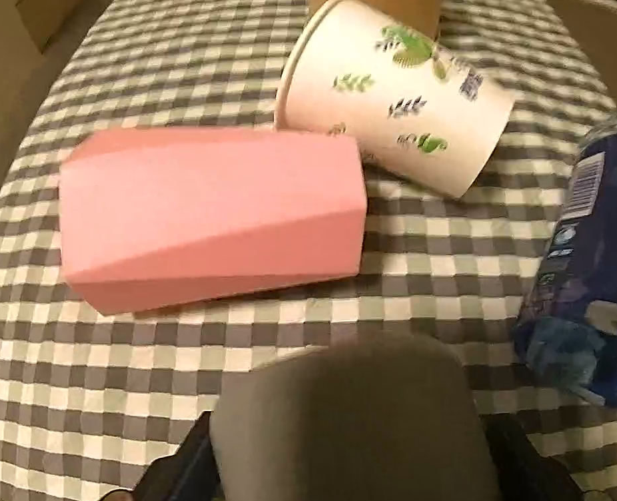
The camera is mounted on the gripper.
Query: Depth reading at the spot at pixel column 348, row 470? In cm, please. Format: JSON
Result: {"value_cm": 7.0}
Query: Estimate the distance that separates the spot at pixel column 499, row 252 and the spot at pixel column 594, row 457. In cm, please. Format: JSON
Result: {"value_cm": 9.8}
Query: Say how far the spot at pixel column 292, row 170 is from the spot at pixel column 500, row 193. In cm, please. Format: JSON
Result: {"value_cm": 10.9}
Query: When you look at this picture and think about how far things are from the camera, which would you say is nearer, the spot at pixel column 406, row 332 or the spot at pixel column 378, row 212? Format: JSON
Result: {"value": "spot at pixel column 406, row 332"}
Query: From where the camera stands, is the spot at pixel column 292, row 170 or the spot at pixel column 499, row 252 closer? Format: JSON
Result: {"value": "spot at pixel column 292, row 170"}
